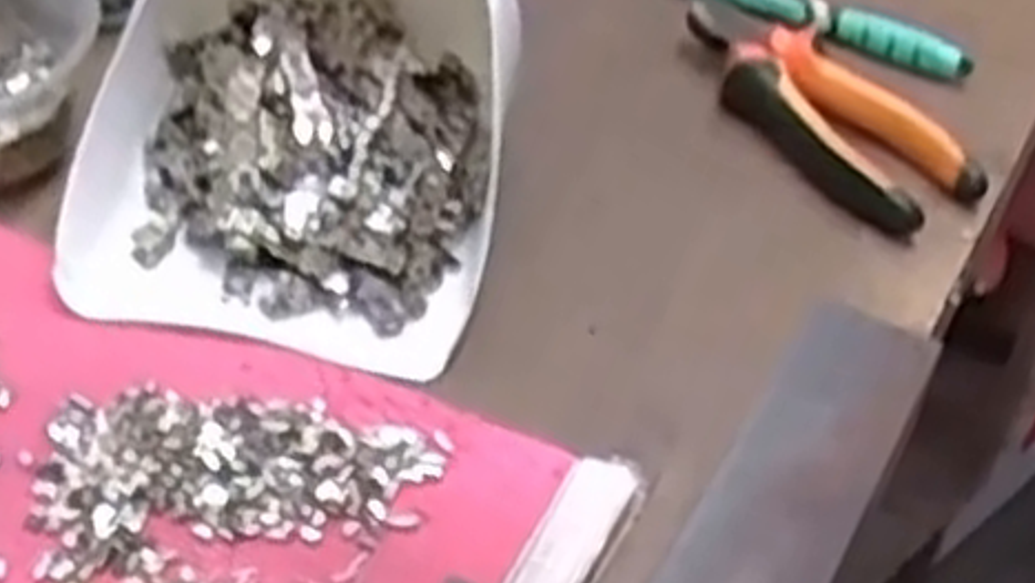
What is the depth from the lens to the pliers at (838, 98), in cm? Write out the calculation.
Opposite edges: (690, 3), (975, 207)
Physical size across the view ≈ 14.8 cm
Size in pixels = √((975 − 690)² + (207 − 3)²) = 350 px
Focal length ≈ 1550 px
Distance = focal length × physical size / size in pixels = 1550 × 14.8 / 350 = 65.5 cm
